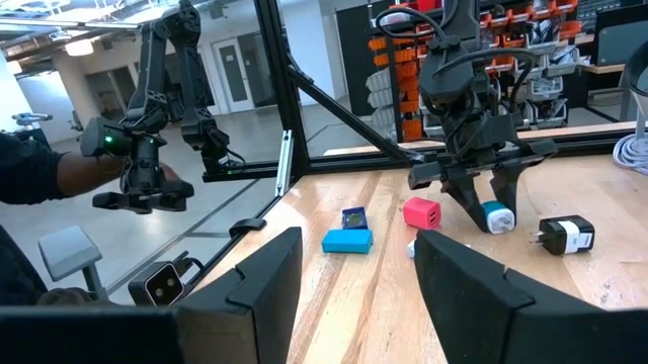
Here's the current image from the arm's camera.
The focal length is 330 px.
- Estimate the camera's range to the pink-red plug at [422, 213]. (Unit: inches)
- about 16.9 inches
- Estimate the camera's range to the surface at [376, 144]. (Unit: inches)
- about 26.3 inches
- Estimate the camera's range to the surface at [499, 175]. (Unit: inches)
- about 16.5 inches
